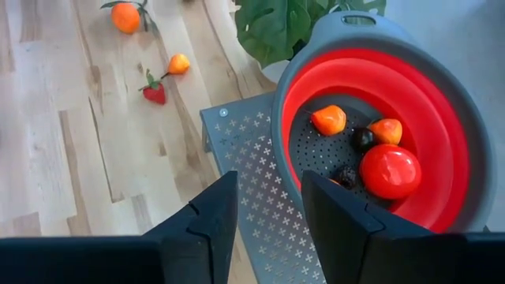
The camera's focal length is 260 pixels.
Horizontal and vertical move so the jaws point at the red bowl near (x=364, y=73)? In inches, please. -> 4.2 inches right; 1.1 inches up.
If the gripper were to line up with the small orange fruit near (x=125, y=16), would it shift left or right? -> Left.
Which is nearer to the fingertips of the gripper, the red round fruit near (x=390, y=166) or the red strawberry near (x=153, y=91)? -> The red round fruit.
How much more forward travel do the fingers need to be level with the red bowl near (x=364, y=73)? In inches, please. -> ~6.9 inches.
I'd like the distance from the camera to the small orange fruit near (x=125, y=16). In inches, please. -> ~15.9 inches.
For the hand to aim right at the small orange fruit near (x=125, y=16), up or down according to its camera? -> Up.
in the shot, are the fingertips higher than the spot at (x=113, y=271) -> Yes.
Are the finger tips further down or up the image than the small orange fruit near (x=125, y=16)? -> Down.
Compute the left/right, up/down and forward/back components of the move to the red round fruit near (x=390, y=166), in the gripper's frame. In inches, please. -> 4.7 inches right; 2.0 inches down; 4.7 inches forward.
